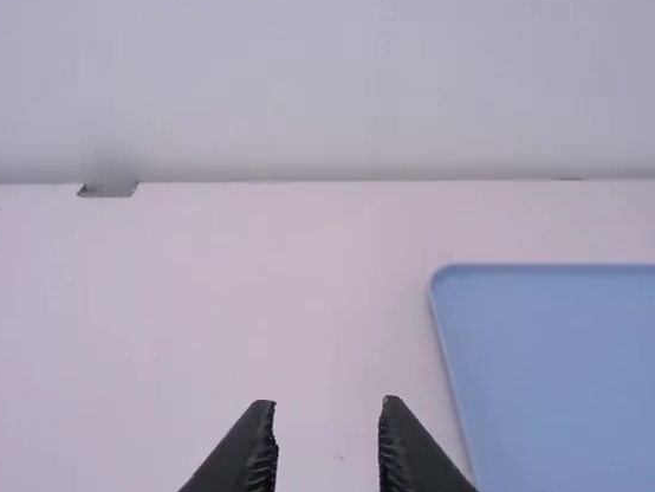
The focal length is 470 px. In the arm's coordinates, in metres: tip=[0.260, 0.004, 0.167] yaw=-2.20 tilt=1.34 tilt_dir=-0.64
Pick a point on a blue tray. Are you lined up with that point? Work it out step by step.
Blue tray: pixel (572, 368)
Where the gripper would land if lowered vertically: below the image
Offset right in the image: about 0.193 m
Offset up in the image: about 0.170 m
Image right, in the arm's axes = (cos(yaw), sin(yaw)) = (cos(-2.20), sin(-2.20)) = (-0.589, -0.808)
Image up, in the arm's axes = (-sin(yaw), cos(yaw)) = (0.808, -0.589)
Move = offset right * image right + offset up * image up = 0.193 * (-0.589, -0.808) + 0.170 * (0.808, -0.589) = (0.024, -0.256) m
New position = tip + move = (0.260, 0.004) + (0.024, -0.256) = (0.284, -0.252) m
Distance to move = sqrt(0.024^2 + (-0.256)^2) = 0.257 m
Lined up (within 0.02 m)? 0.257 >= 0.02, so no
